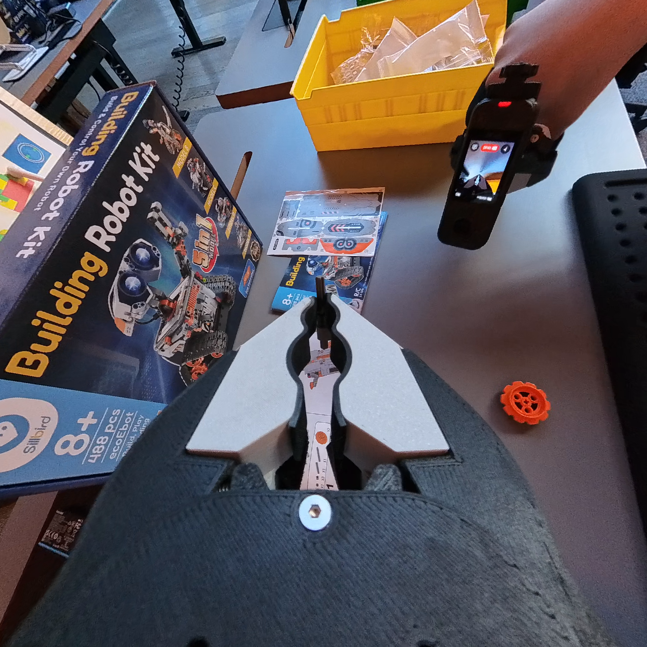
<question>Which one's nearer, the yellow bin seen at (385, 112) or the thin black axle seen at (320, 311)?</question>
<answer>thin black axle</answer>
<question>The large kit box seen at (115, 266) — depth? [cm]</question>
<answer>21.3</answer>
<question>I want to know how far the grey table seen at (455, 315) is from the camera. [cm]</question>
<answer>32.2</answer>
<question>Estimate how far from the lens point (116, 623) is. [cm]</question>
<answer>3.9</answer>
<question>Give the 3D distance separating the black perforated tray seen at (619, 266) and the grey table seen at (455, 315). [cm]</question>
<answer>16.3</answer>
